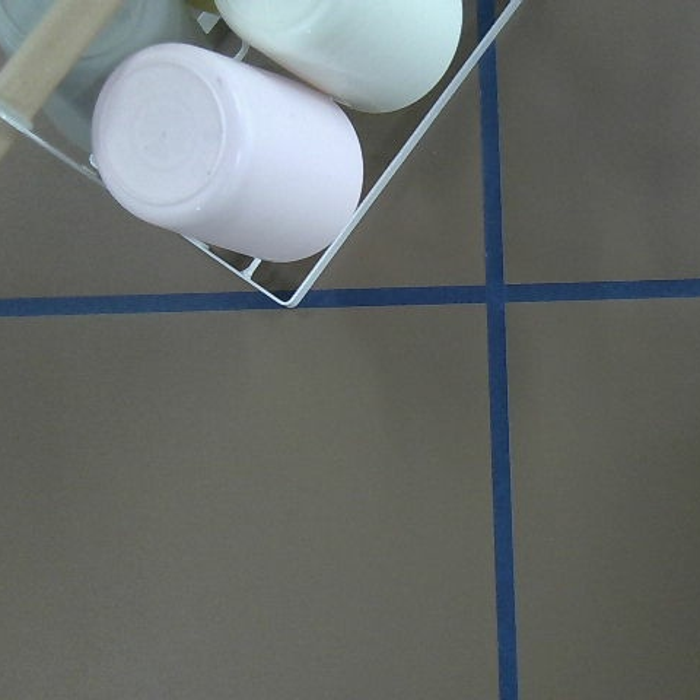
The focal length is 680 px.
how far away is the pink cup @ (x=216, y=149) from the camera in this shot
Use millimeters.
207 mm.

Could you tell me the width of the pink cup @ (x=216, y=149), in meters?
0.059 m.

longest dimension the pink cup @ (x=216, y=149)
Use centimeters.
9.8 cm.

